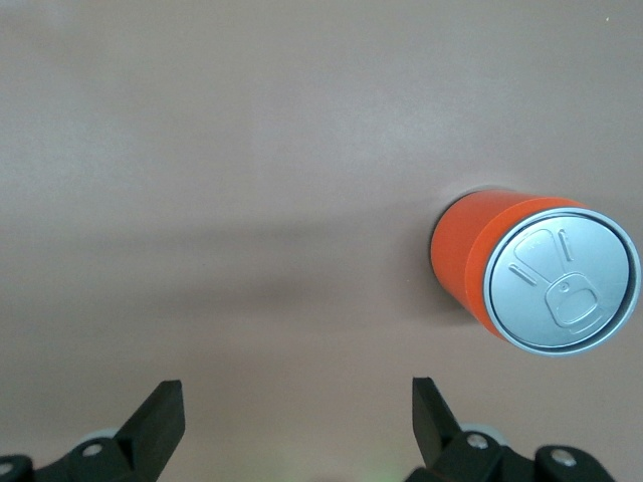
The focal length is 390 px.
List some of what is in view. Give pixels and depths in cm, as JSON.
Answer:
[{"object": "can", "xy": [531, 276], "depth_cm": 41.2}]

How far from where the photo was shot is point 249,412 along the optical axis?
2.232ft

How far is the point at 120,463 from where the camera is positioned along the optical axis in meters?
0.104

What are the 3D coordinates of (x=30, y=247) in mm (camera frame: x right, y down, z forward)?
(-485, 8, 636)

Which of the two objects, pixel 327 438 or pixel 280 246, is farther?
pixel 327 438

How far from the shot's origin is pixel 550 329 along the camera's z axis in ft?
1.385

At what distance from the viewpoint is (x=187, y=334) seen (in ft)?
2.155

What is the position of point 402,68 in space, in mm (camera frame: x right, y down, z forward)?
(115, -255, 566)

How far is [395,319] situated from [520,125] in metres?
0.356

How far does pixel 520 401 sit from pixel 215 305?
1.779ft

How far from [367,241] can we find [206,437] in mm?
455

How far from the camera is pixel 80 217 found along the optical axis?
0.624 m

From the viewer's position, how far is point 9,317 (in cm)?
66.0

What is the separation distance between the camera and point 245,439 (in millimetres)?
691

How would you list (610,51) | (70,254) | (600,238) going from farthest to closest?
(70,254), (610,51), (600,238)

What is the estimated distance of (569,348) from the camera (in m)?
0.425

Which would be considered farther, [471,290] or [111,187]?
[111,187]

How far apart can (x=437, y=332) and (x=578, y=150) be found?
353 mm
